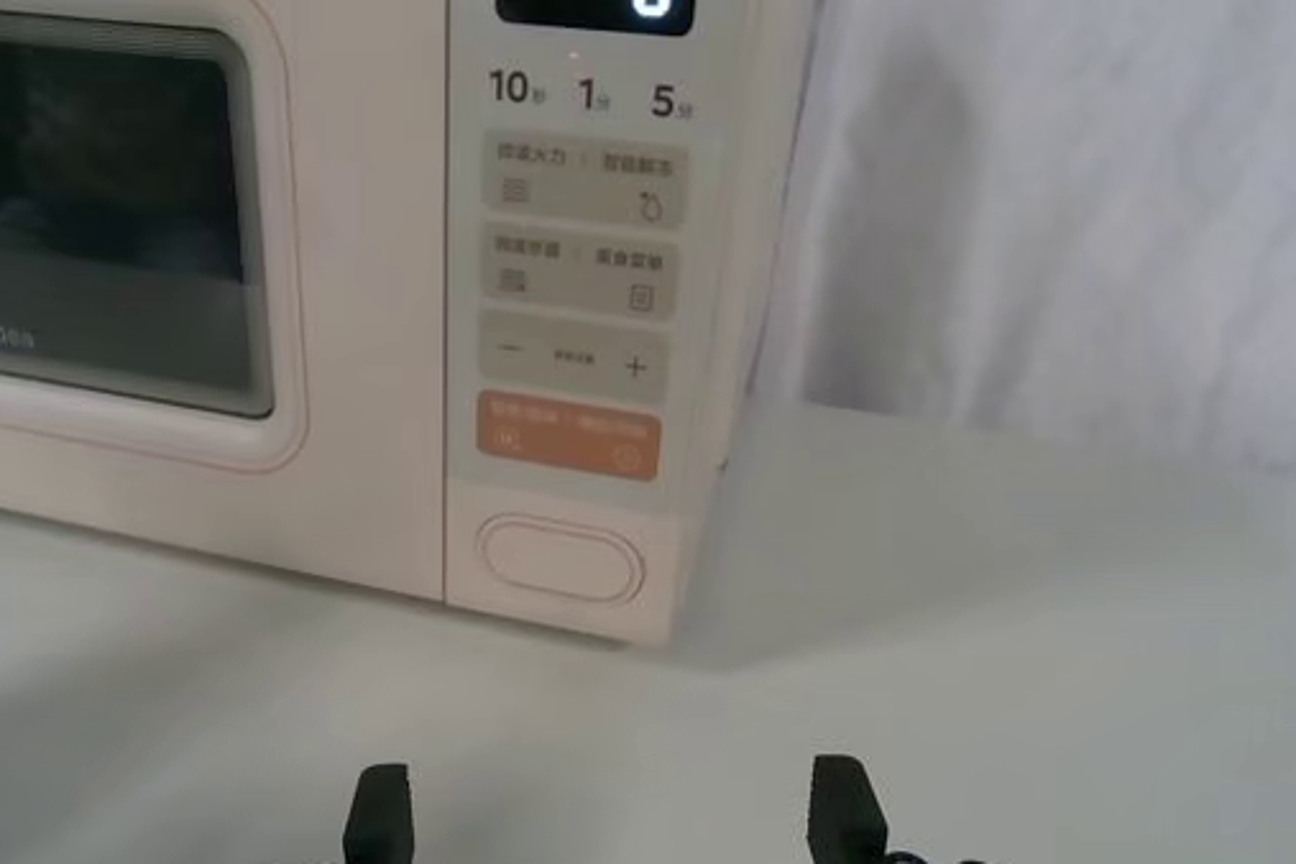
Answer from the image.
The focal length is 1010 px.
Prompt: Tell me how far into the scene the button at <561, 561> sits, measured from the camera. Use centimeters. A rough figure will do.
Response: Estimated at 34 centimeters.

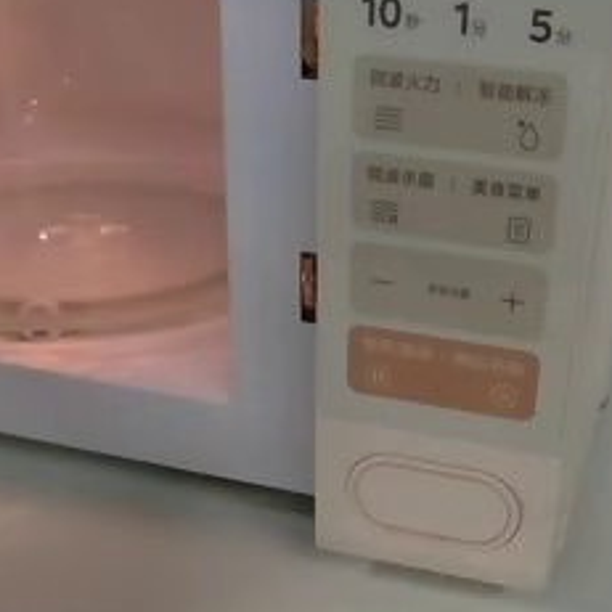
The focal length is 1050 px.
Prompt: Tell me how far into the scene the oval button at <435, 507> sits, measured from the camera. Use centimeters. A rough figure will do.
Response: Estimated at 34 centimeters.

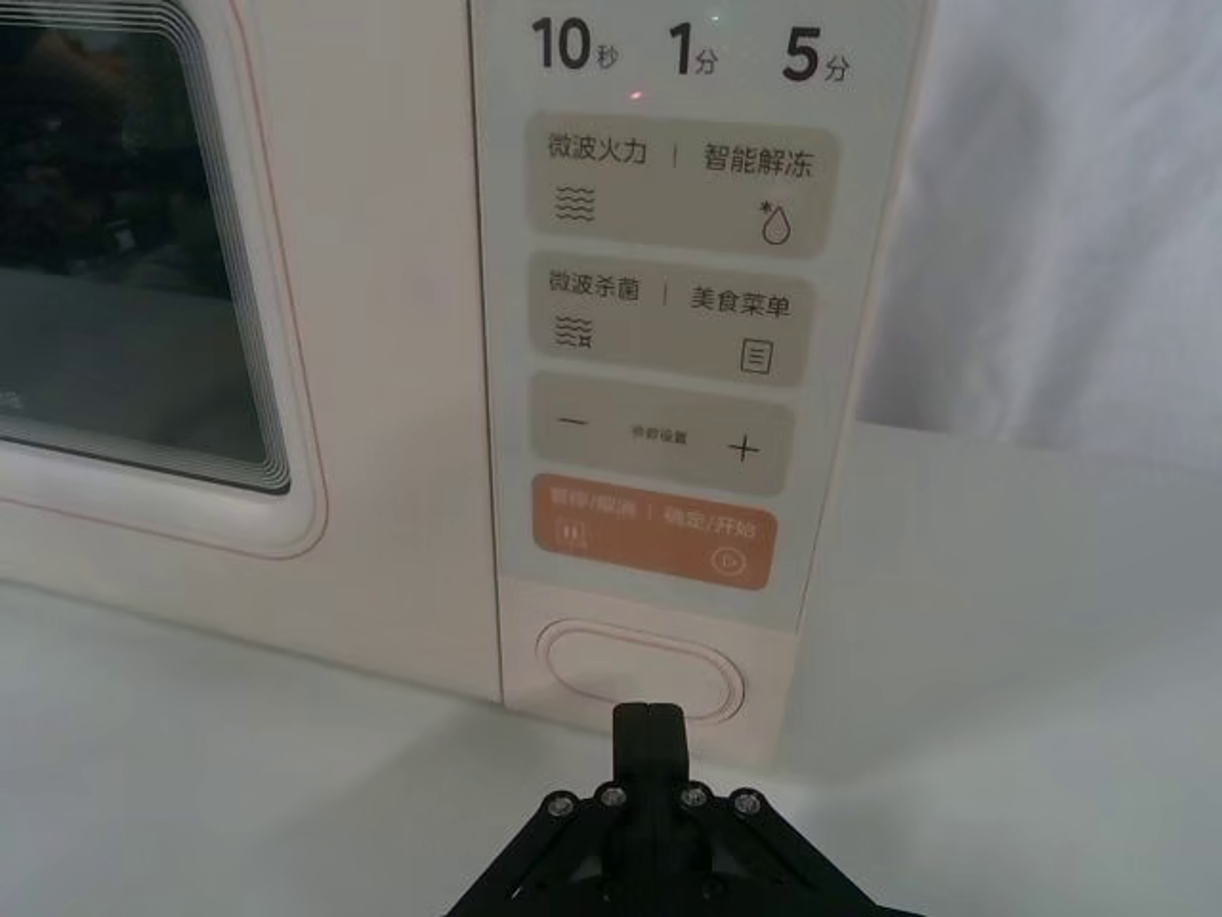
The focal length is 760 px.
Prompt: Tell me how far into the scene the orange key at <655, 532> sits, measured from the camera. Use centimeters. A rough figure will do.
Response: Estimated at 18 centimeters.

